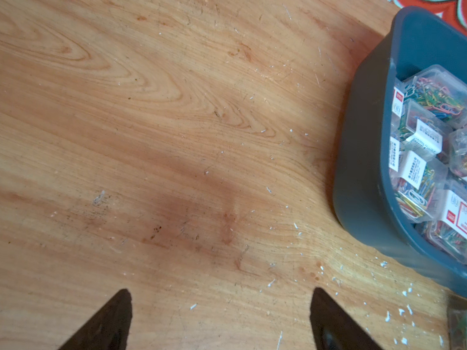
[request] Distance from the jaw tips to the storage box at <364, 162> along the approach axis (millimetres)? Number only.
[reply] 91
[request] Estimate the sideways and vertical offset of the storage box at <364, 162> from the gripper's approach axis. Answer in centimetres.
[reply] 11.3 to the right / 2.5 up
